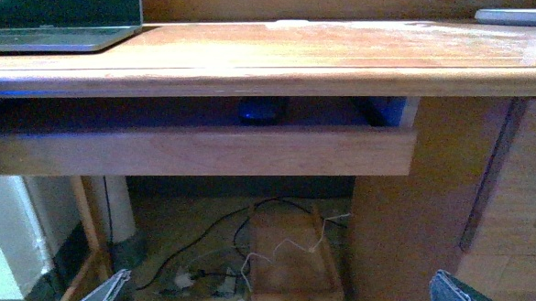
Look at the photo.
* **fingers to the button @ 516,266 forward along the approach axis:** Button not visible.
* **forward reach from the jaw tips to the mouse:** 11.8 inches.
* **L/R of the pull-out tray @ 185,150 w.r.t. gripper:** Left.
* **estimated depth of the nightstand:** No nightstand in this image.
